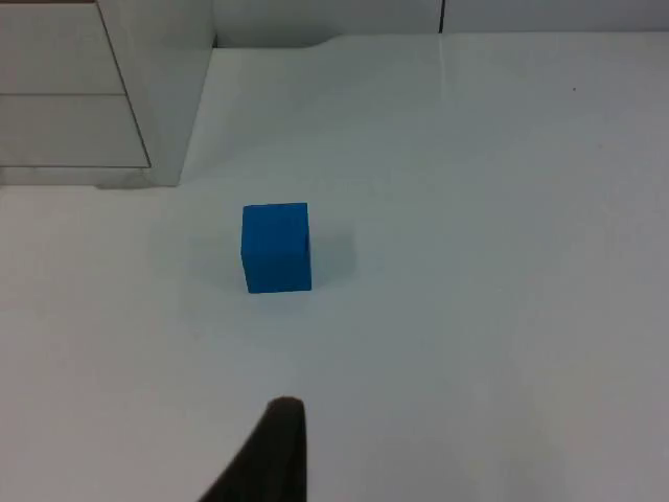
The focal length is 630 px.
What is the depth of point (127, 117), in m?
0.522
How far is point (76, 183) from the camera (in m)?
0.582
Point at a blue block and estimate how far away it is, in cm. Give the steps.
Pixel: (275, 229)
Opposite edges: (273, 204), (277, 291)
Size in the image = √((277 - 273)² + (291 - 204)²) = 87 px
Physical size ≈ 6.7 cm
Depth = focal length · physical size / size in the image = 630 · 6.7 / 87 = 48.5 cm
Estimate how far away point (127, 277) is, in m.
0.510
